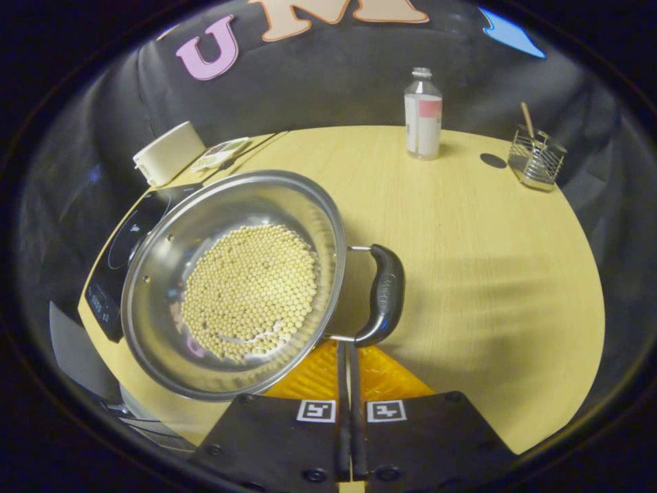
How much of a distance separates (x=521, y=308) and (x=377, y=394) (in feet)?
0.651

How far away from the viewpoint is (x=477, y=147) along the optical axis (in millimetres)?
345

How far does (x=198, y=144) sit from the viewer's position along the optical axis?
59.4cm

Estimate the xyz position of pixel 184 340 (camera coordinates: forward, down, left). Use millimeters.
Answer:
(200, 125, 177)

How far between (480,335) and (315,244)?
200mm

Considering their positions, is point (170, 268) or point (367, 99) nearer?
point (170, 268)

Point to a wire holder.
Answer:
(534,161)

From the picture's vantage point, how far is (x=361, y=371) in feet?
0.314

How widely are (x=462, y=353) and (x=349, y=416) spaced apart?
15.0cm

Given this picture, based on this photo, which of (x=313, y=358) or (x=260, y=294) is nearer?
(x=313, y=358)

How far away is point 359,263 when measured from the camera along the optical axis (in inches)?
9.43

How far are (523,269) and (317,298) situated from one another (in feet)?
0.787

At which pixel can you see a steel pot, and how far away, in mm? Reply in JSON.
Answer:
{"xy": [237, 281], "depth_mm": 242}

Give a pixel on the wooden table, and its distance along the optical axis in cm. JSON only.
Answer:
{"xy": [476, 274], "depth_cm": 19.5}

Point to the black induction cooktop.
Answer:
(127,253)

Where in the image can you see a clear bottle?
(423,113)

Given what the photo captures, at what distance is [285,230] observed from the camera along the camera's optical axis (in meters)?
0.262

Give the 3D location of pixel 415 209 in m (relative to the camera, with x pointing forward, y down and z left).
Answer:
(0.271, -0.057, -0.114)

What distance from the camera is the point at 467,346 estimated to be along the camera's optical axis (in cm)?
15.4

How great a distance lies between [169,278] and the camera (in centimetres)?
24.9

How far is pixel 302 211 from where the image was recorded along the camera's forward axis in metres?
0.234

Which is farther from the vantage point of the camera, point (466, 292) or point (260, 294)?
point (260, 294)
